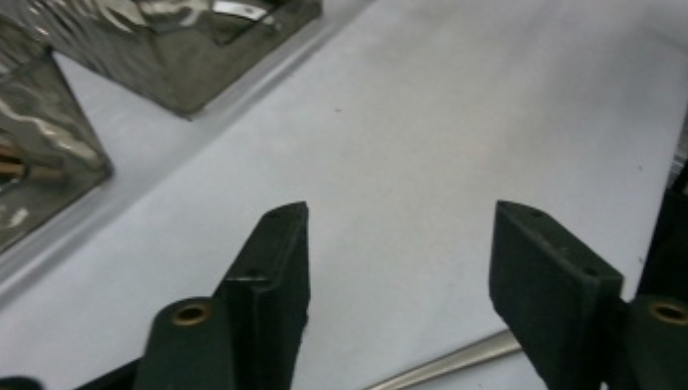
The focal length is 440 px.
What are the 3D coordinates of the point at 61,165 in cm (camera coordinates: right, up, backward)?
(-13.4, 1.4, -21.5)

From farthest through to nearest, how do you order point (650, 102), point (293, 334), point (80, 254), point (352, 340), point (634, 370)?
point (650, 102)
point (80, 254)
point (352, 340)
point (293, 334)
point (634, 370)

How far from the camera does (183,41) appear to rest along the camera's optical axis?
239 mm

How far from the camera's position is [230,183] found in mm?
245

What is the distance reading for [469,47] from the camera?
328 millimetres

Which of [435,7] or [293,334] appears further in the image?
[435,7]

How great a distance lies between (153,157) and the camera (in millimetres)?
255

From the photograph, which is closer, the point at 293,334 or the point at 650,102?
the point at 293,334

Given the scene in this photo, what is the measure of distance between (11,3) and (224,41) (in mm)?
147

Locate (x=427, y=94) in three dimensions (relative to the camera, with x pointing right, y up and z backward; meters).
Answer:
(0.056, 0.067, -0.294)

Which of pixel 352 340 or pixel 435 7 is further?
pixel 435 7

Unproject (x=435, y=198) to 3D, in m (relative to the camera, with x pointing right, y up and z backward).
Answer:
(0.051, -0.002, -0.242)

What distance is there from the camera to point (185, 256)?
0.711 ft

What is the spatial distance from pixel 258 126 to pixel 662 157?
253 millimetres

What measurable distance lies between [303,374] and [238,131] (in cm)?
14.9

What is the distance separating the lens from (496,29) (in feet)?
1.129

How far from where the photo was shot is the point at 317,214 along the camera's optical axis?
23.4 cm

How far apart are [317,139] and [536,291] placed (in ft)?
0.655

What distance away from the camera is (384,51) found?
321 mm

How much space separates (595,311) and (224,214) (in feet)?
0.637

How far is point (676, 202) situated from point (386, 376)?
0.255m

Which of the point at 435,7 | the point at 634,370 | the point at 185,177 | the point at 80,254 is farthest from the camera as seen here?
the point at 435,7

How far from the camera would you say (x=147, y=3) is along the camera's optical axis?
21.4 cm
